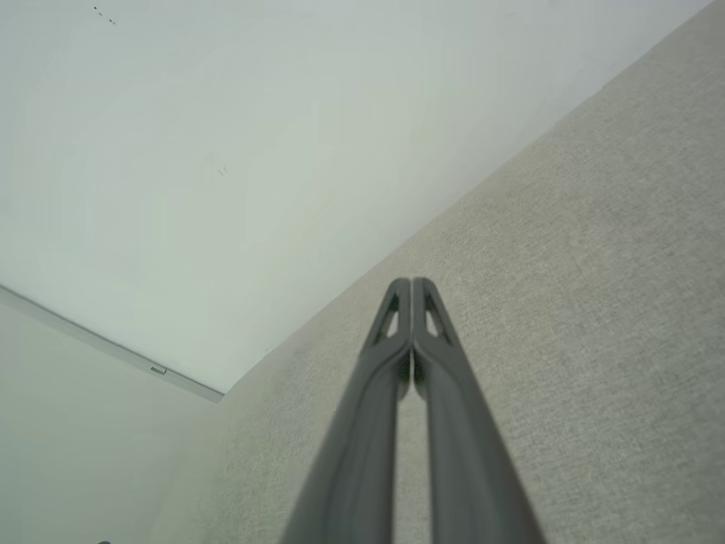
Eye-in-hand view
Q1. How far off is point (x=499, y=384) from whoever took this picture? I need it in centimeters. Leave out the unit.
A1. 22.0

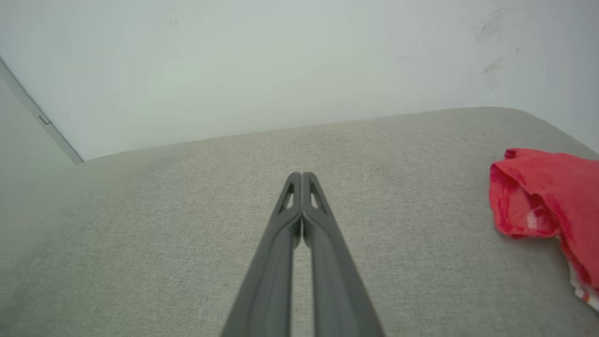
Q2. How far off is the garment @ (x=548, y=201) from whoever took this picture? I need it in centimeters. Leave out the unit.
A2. 17.6

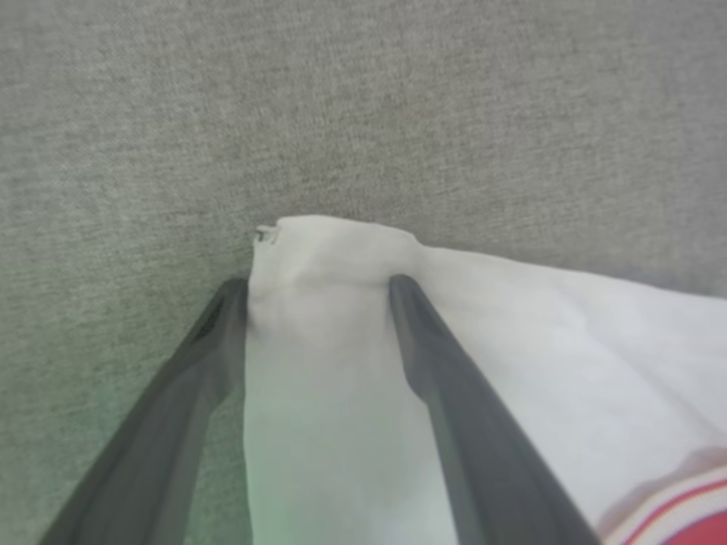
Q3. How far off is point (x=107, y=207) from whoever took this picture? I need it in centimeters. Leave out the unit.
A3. 8.1

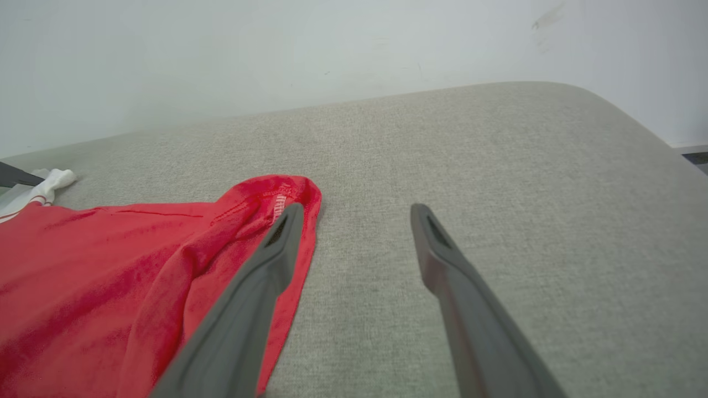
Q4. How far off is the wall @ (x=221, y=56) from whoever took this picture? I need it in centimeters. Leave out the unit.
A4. 46.0

